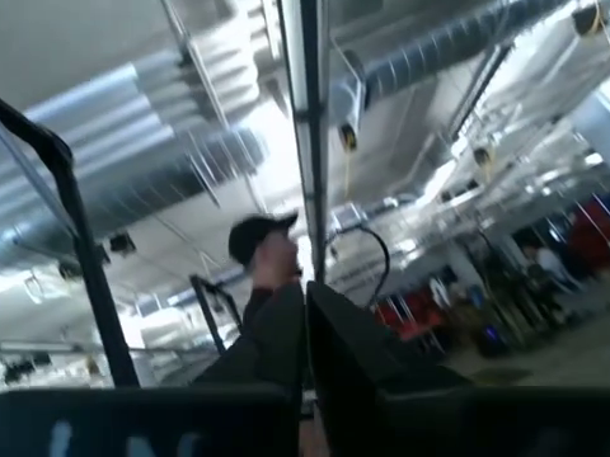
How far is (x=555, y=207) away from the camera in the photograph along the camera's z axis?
5.623 metres

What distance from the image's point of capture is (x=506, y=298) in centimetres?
562.2

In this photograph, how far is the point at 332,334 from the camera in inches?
3.26

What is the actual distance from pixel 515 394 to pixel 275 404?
0.020m

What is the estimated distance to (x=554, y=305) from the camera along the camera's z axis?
5532 millimetres

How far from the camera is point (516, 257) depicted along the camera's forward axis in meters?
5.676

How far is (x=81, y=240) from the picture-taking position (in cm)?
78.5

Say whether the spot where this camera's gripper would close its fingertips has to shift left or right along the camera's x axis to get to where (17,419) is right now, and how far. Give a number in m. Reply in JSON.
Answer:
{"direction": "left", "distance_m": 0.026}

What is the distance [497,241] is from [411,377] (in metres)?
6.232

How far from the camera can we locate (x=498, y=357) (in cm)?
555.5

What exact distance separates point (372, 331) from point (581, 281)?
6513 mm

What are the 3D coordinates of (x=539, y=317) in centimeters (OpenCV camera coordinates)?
(301.1, 115.5, 553.9)

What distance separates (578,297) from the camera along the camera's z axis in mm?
5504

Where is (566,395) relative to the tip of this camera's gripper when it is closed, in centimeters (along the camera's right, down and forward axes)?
(2.0, -0.3, -7.3)

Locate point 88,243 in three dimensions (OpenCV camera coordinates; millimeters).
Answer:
(-434, 29, 790)

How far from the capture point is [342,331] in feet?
0.256

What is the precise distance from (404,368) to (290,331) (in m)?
0.021

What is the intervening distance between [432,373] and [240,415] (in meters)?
0.037

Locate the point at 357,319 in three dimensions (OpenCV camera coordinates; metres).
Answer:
(0.010, 0.017, 0.080)
